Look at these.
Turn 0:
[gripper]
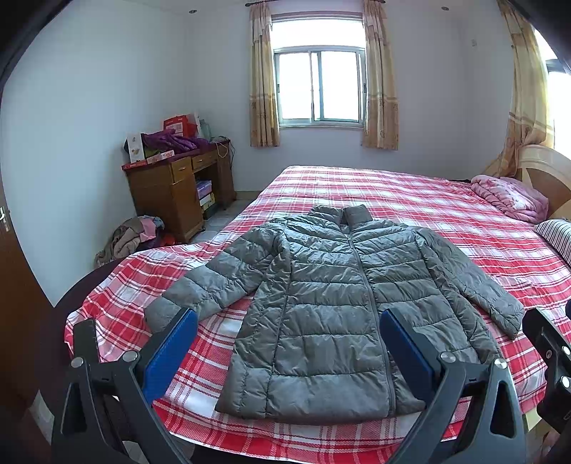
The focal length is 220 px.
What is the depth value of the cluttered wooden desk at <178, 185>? 164.1 cm
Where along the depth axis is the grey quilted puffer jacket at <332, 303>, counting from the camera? 40.8 cm
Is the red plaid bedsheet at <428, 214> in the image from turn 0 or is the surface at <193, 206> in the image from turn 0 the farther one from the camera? the surface at <193, 206> in the image from turn 0
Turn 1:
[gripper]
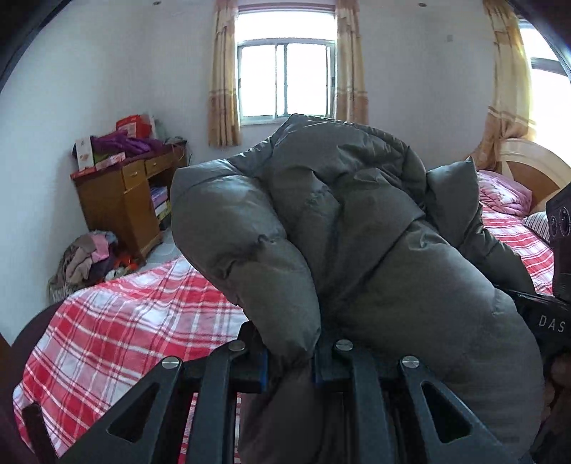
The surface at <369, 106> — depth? 170.3 cm
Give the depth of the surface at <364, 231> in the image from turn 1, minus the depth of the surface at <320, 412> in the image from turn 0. -13.2 cm
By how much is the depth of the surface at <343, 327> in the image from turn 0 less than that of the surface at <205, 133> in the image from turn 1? 149.3 cm
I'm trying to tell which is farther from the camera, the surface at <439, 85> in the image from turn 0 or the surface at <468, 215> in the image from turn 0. the surface at <439, 85> in the image from turn 0
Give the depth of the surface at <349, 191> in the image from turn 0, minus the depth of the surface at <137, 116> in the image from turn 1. -30.8 cm
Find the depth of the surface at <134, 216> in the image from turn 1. 119.0 cm
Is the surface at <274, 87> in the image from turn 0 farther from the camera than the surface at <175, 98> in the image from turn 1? yep
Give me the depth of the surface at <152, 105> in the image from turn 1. 164.3 cm
